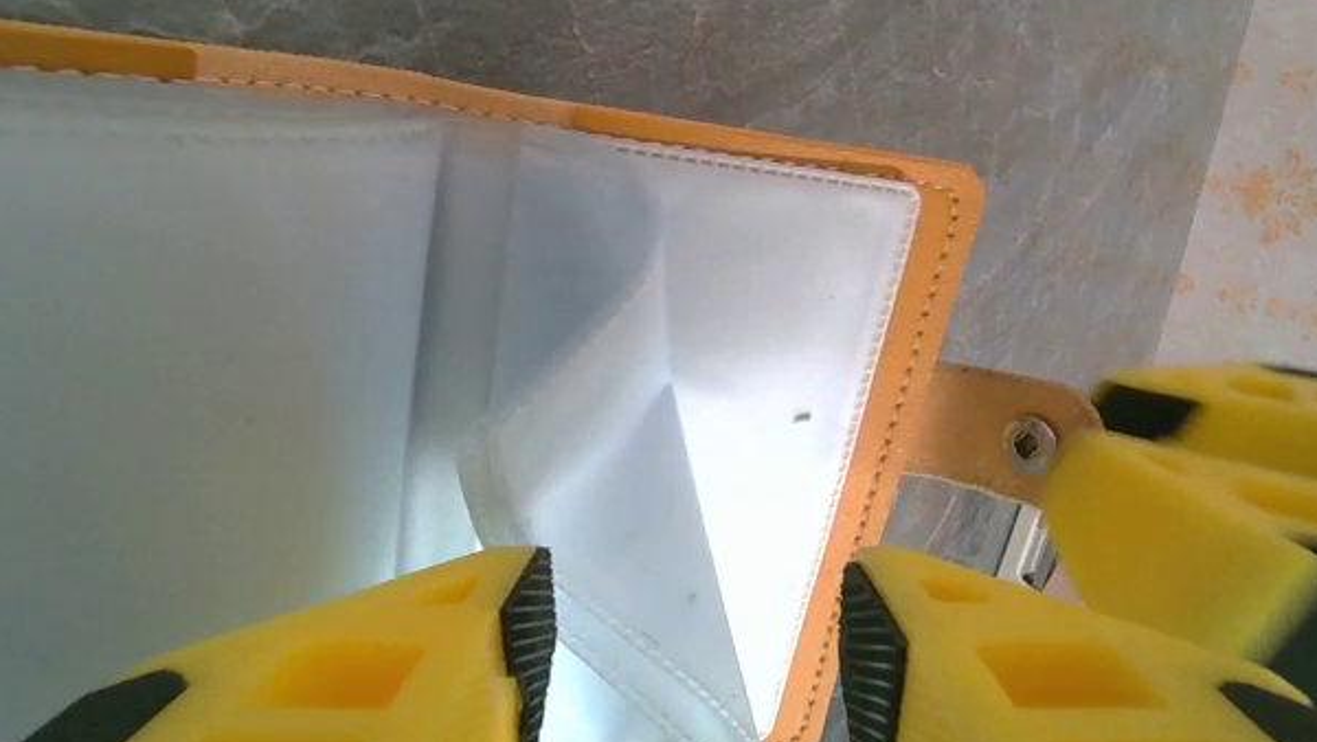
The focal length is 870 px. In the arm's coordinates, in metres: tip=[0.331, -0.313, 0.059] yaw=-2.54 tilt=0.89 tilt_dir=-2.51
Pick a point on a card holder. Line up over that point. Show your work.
Card holder: at (615, 301)
Going straight down, the gripper lands at: (477, 454)
Offset right in the picture: about 0.017 m
Offset up in the picture: about 0.019 m
Picture right, in the arm's axes = (cos(yaw), sin(yaw)) = (cos(-2.54), sin(-2.54)) = (-0.824, -0.566)
Picture up, in the arm's axes = (-sin(yaw), cos(yaw)) = (0.566, -0.824)
Move = offset right * picture right + offset up * picture up = 0.017 * (-0.824, -0.566) + 0.019 * (0.566, -0.824) = (-0.003, -0.025) m
Target = tip + move = (0.331, -0.313) + (-0.003, -0.025) = (0.328, -0.338) m
Length of the move = sqrt((-0.003)^2 + (-0.025)^2) = 0.025 m
Already lined up (within 0.02 m)? 0.025 >= 0.02, so no
